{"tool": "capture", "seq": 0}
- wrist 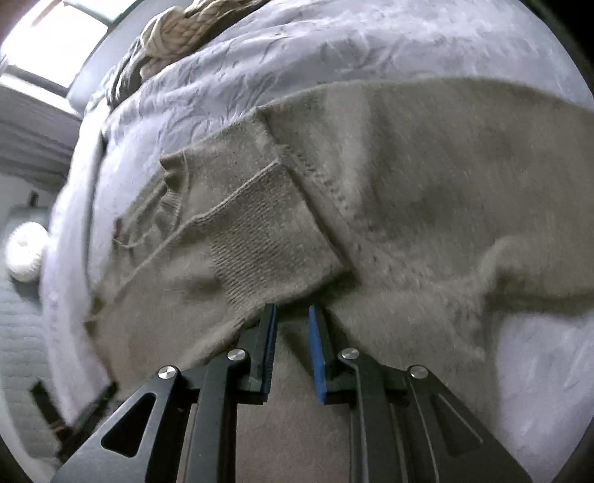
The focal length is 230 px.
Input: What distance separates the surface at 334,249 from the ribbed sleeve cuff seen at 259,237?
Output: 0.044m
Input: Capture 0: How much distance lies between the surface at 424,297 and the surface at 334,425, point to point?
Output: 0.084m
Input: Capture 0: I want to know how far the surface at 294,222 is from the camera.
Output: 0.122m
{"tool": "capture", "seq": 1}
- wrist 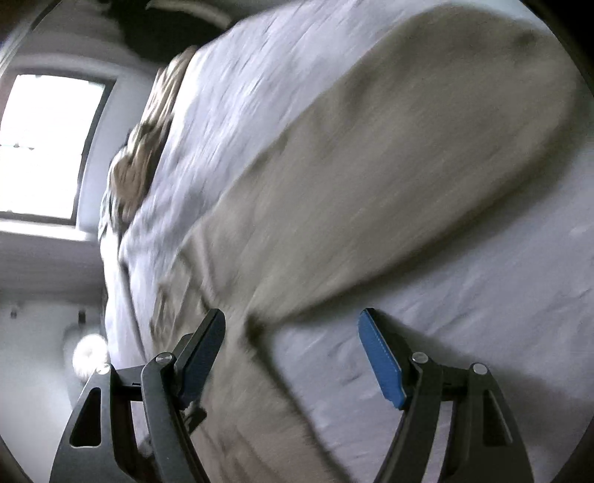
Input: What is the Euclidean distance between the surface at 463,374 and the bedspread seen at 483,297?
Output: 0.038m
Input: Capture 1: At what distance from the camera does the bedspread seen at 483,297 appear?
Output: 0.076m
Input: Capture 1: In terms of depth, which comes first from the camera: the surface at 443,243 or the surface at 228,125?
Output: The surface at 443,243
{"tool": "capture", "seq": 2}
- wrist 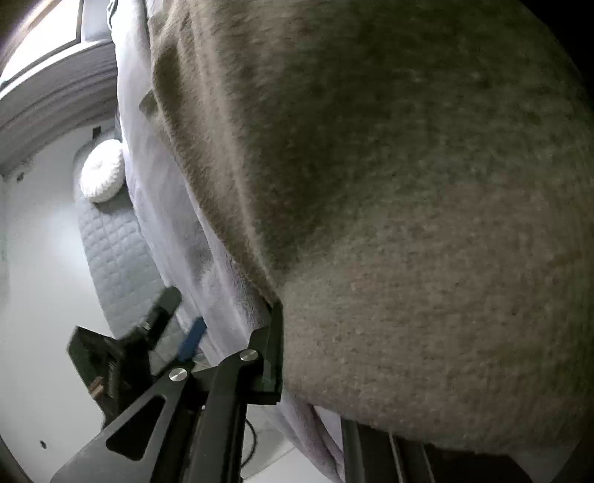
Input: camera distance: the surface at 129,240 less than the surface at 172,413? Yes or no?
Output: No
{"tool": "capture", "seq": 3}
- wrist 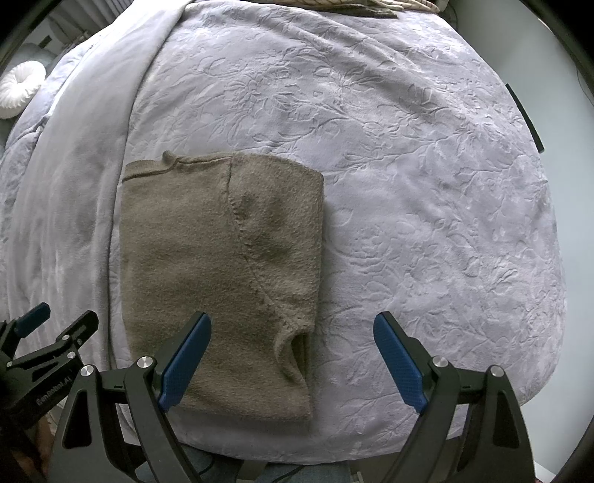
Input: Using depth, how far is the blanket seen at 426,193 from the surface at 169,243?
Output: 0.295m
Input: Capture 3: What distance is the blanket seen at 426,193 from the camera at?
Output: 0.239m
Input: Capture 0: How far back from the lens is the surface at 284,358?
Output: 0.117m
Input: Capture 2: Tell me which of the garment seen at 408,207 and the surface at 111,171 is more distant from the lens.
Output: The surface at 111,171
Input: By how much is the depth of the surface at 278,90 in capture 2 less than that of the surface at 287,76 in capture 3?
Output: 0.202m
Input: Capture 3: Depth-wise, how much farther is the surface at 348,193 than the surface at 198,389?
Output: 0.061m
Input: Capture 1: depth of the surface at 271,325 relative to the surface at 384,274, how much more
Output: 0.064m
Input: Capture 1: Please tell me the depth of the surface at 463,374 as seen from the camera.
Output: 0.060m
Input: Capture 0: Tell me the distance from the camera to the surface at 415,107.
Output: 0.103m
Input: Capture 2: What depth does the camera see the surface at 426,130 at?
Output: 0.046m
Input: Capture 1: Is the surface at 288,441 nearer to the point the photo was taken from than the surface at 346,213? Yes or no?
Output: No
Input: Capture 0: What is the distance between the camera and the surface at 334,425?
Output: 0.099m
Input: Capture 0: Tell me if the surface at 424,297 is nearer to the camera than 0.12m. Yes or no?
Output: Yes
